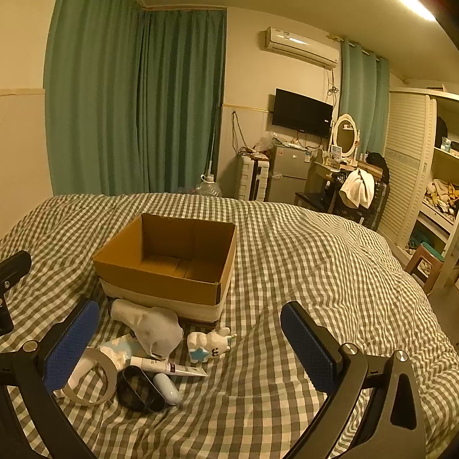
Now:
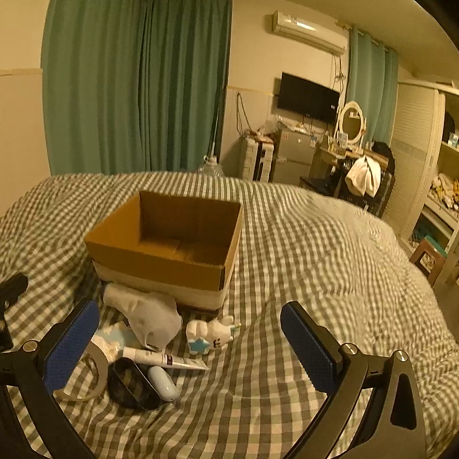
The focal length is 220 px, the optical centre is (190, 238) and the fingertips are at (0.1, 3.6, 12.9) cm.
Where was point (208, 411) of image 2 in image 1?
[208, 410]
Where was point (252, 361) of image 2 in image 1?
[246, 366]
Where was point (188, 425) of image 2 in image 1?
[190, 423]
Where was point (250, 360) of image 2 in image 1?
[245, 366]
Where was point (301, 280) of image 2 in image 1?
[292, 293]
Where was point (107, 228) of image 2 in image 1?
[111, 249]
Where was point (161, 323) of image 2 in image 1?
[164, 334]
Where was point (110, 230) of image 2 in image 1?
[114, 251]
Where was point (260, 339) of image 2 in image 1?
[254, 347]
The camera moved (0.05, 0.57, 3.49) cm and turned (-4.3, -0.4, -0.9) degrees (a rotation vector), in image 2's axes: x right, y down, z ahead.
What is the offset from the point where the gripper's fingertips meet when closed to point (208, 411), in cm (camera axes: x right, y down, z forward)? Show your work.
In image 1: (208, 410)
Lens distortion: too large to triangulate
Estimated depth ≈ 16.3 cm
Right of the camera ≈ 1.8 cm
Down from the camera ≈ 16.8 cm
From the fingertips = (right, down, depth) - fingertips = (1.8, 16.8, 16.3) - (0.1, 3.6, 12.9) = (1.7, 13.2, 3.4) cm
Is that point where the fingertips would close? no
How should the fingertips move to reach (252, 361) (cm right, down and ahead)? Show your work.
In image 1: (246, 366)
Lens distortion: too large to triangulate
Estimated depth ≈ 21.7 cm
Right of the camera ≈ 7.1 cm
Down from the camera ≈ 14.1 cm
From the fingertips = (right, down, depth) - fingertips = (7.1, 14.1, 21.7) - (0.1, 3.6, 12.9) = (7.0, 10.5, 8.8) cm
Is that point where the fingertips would close? no
